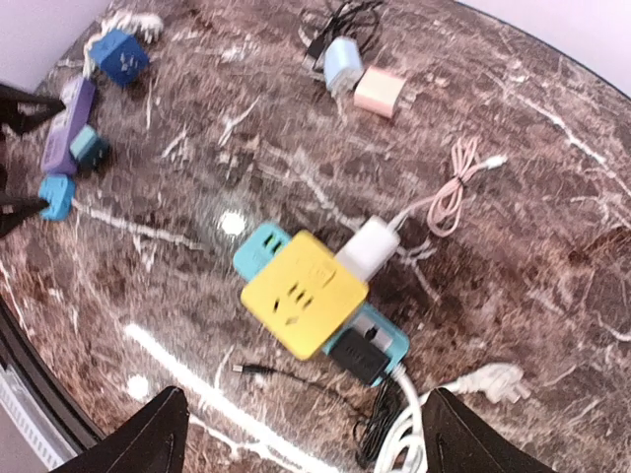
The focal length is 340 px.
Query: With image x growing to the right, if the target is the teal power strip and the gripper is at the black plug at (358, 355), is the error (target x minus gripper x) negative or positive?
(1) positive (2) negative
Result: (2)
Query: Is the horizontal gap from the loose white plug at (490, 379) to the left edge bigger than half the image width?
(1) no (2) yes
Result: (2)
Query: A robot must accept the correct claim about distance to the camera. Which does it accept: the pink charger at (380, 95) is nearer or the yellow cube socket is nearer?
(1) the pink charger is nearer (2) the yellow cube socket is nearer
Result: (2)
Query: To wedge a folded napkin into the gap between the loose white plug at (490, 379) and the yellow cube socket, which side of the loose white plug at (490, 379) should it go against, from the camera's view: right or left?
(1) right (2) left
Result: (2)
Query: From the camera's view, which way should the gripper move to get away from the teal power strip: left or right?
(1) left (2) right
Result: (2)
